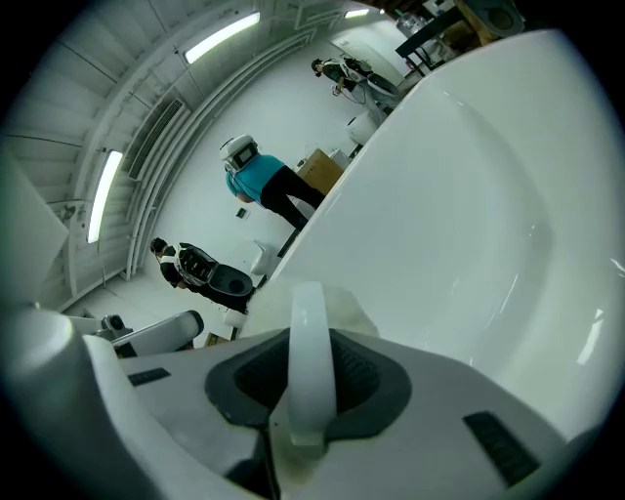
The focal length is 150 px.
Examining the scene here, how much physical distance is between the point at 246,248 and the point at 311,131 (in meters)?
2.31

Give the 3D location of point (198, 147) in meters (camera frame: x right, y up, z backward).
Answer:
(-1.893, 1.805, -1.742)

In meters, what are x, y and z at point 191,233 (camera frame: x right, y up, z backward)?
(-2.124, 0.405, -2.144)

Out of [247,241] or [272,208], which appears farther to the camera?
[247,241]

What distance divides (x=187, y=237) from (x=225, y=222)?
790 mm

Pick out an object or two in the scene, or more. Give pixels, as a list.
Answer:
- tub wall (470,214)

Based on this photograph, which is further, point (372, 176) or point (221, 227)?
point (221, 227)

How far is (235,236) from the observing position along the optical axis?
7.767ft

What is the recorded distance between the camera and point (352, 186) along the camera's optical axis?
195 mm

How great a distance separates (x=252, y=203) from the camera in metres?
2.27

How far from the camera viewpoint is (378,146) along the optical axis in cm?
18.6

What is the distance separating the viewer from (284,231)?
2545mm

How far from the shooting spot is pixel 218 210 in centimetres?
216.7

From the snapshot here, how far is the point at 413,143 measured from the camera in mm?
184

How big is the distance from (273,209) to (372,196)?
1290mm

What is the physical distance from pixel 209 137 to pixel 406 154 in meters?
3.02

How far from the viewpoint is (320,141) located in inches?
84.08

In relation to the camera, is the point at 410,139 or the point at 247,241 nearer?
the point at 410,139
